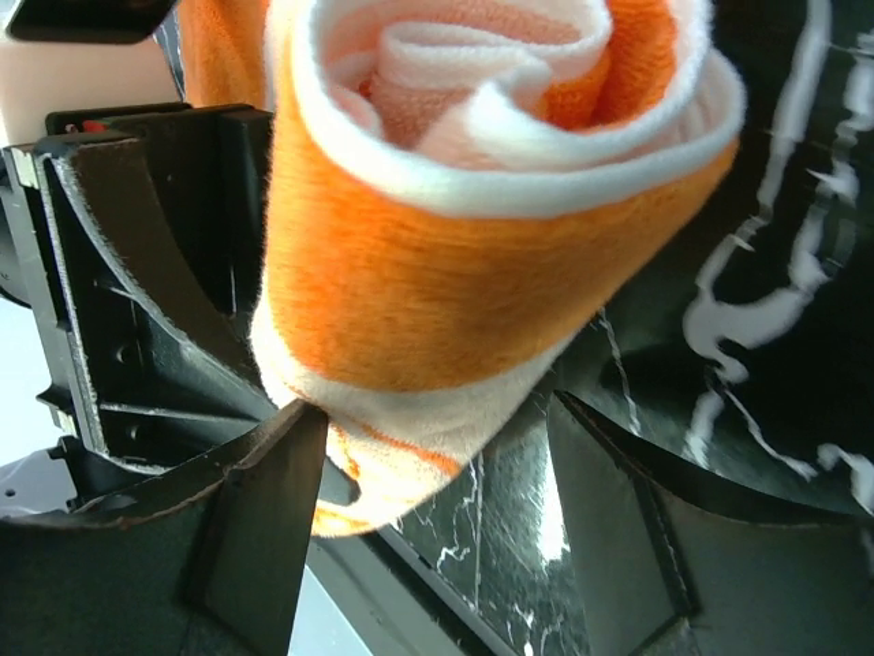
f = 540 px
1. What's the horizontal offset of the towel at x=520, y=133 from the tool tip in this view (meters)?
0.013 to the right
